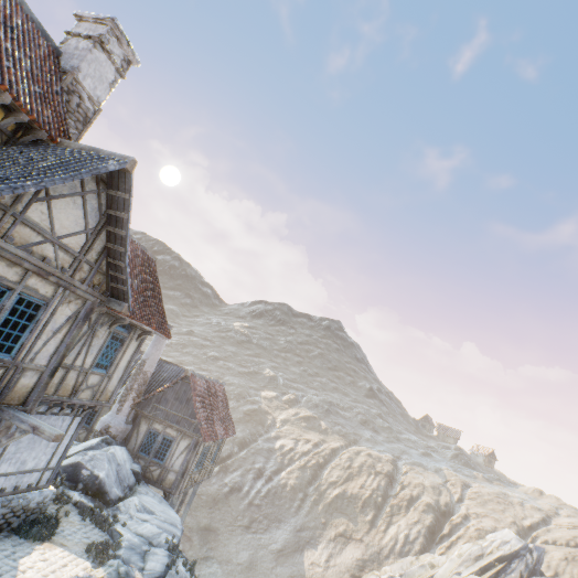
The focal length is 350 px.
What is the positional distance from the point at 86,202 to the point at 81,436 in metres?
17.8

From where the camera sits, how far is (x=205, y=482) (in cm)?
4134

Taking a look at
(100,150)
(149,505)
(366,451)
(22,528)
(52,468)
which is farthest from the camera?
(366,451)

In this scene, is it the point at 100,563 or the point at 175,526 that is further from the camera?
the point at 175,526

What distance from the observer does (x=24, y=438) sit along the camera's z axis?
35.5 ft

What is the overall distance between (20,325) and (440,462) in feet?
258

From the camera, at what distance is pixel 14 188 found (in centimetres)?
630

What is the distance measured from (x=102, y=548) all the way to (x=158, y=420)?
341 inches

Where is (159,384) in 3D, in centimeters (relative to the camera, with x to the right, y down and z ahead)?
(-799, 599, 2238)

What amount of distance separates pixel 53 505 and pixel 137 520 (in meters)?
3.01

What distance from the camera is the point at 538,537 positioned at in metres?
40.8

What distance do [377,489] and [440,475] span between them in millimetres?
18035

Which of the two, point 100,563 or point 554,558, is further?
point 554,558

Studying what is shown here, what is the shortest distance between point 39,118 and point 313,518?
45138 millimetres

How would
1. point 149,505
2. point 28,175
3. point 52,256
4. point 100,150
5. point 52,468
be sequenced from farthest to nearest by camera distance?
point 149,505, point 52,468, point 100,150, point 52,256, point 28,175

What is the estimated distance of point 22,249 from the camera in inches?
289

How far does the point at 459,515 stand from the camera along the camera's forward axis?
43.0m

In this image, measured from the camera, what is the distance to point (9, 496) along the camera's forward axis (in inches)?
425

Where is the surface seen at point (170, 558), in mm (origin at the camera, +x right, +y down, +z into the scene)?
(-4005, 9241, 12162)

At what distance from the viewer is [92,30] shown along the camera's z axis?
11.1 m

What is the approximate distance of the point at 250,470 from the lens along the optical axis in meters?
45.2

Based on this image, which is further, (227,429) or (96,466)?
(227,429)

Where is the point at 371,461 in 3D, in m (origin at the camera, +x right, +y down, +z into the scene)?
(12.87, 26.77, 53.54)
